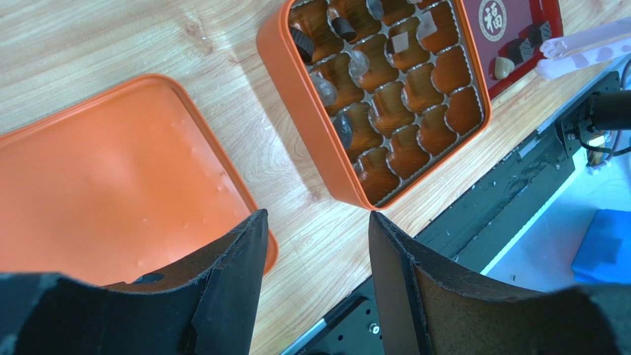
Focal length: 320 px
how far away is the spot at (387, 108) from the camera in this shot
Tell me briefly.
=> About 32.2 cm.
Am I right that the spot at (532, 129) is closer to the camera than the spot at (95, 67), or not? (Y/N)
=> N
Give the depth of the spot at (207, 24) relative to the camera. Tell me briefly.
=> Somewhere near 25.1 cm.
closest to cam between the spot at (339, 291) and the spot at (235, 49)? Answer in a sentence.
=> The spot at (235, 49) is in front.
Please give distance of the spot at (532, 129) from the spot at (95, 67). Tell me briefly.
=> About 53.5 cm.
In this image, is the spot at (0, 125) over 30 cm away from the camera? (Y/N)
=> N
